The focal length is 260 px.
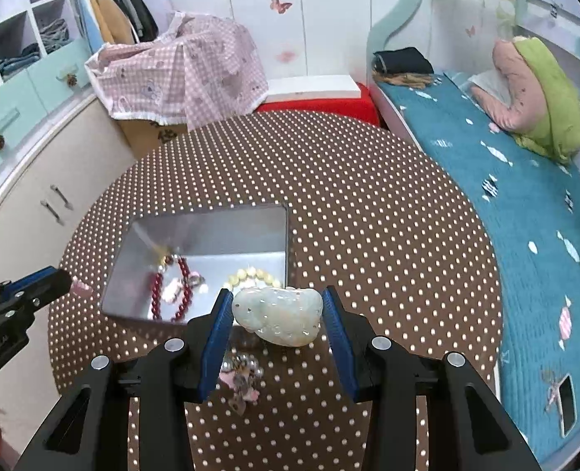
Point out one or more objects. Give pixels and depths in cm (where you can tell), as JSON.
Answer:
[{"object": "red bead bracelet", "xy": [158, 295]}, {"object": "teal bed", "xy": [529, 208]}, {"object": "pale green jade pendant", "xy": [278, 316], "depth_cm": 11.3}, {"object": "brown dotted tablecloth", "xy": [384, 224], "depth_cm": 25.6}, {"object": "cream bead bracelet", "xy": [251, 276]}, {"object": "grey metal box", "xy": [205, 224], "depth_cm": 21.2}]

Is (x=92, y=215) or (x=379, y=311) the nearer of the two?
(x=379, y=311)

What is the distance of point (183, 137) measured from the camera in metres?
0.42

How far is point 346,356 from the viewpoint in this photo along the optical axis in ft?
0.24

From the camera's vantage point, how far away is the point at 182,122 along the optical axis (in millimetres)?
834

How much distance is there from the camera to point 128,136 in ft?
3.08

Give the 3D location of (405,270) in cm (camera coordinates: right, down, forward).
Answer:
(10.9, 3.3, 22.3)

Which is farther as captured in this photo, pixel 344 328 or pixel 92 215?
pixel 92 215

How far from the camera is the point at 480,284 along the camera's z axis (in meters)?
0.20

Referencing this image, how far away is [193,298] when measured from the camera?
224 millimetres

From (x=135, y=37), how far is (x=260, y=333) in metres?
1.50

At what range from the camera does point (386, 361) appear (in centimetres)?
6.6

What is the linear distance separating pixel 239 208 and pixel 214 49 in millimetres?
999

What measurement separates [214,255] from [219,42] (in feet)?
3.56

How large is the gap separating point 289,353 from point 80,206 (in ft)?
3.15

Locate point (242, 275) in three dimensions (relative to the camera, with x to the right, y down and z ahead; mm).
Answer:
(-42, 36, 226)

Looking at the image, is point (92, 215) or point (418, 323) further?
point (92, 215)

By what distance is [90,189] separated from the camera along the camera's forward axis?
2.507 feet
